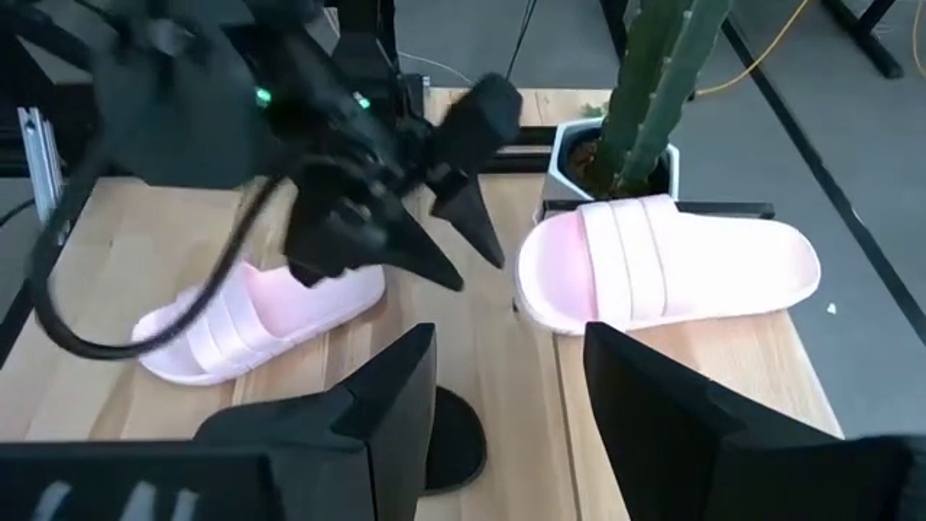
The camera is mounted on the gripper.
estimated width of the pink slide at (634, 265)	3.7 inches
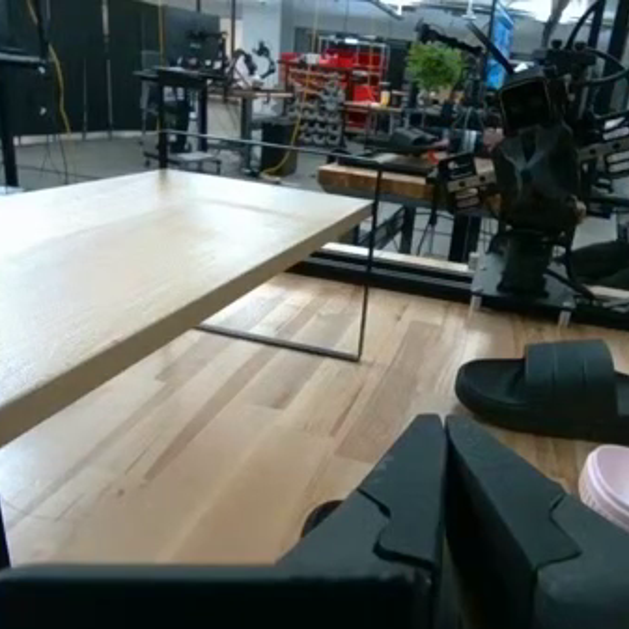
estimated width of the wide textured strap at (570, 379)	2.7 inches
